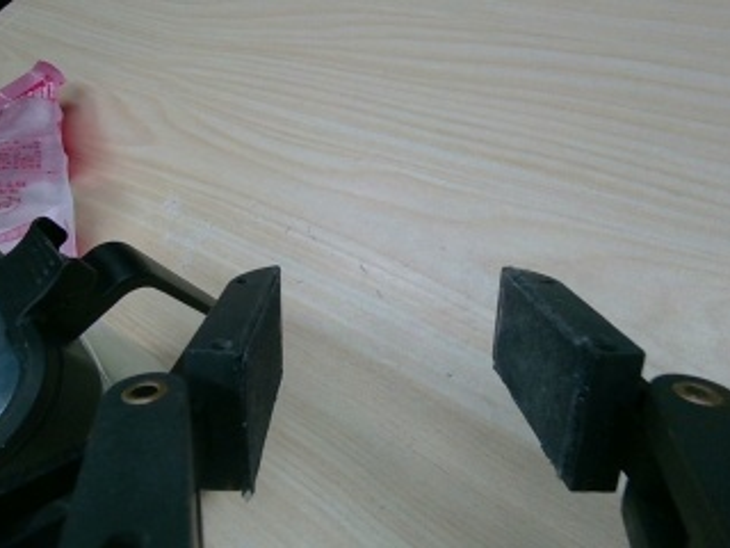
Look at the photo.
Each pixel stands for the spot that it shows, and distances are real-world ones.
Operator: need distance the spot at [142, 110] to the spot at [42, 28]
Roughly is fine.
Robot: 188 millimetres.
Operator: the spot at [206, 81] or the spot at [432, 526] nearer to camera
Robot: The spot at [432, 526].
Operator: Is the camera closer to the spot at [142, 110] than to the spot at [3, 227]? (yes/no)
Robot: No.
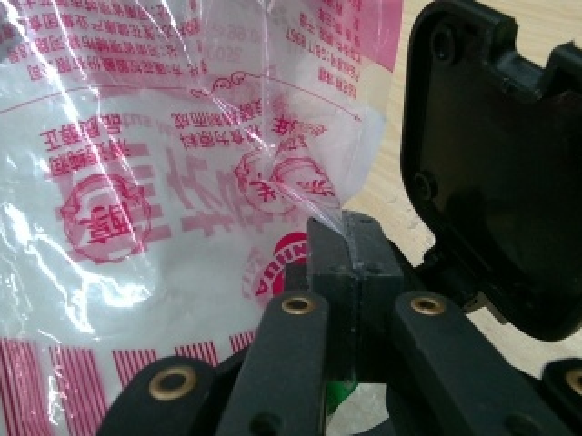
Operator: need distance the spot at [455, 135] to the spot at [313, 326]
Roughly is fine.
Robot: 69 millimetres.
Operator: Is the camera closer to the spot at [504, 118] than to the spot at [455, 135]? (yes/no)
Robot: Yes.
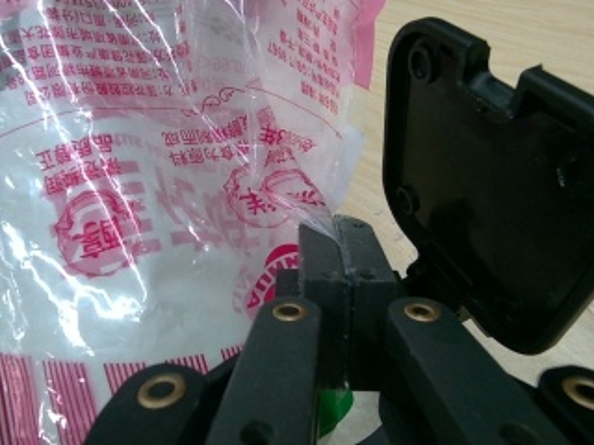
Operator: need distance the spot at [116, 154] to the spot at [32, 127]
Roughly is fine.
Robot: 22 millimetres.
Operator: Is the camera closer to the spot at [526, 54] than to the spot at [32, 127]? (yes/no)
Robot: No.
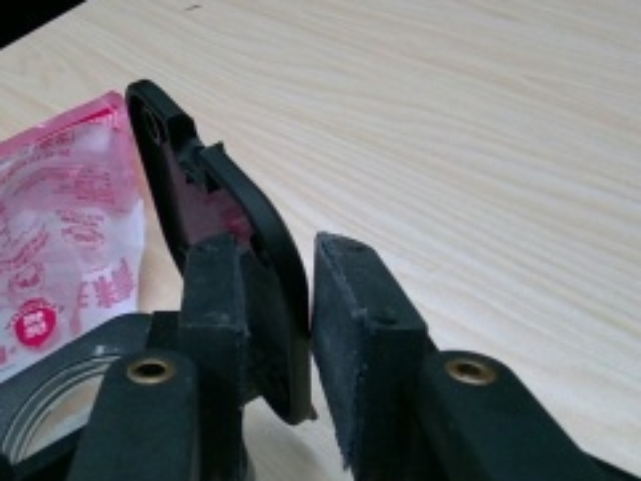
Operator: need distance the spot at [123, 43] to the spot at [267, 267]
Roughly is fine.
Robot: 416 millimetres.
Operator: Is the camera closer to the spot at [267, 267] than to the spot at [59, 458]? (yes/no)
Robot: No.
